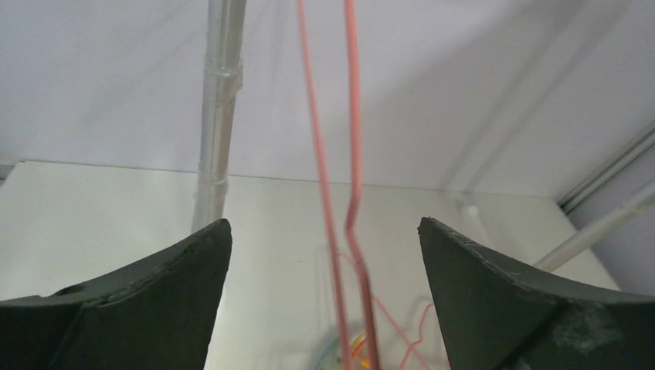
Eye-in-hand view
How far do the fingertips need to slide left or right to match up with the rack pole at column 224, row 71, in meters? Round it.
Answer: 0.06 meters to the left
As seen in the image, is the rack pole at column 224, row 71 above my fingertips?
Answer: yes
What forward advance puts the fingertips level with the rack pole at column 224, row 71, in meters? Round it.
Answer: 0.10 meters
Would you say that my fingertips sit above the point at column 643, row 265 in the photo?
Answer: yes
